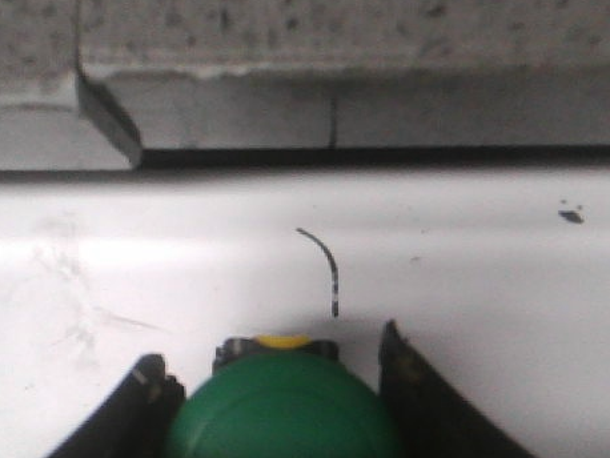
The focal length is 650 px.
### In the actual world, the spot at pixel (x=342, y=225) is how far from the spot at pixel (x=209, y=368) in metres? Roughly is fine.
~0.05 m

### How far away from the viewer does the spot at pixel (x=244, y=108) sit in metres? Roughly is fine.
Depth: 0.11 m.

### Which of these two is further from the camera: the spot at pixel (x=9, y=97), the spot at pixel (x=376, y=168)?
That would be the spot at pixel (x=376, y=168).

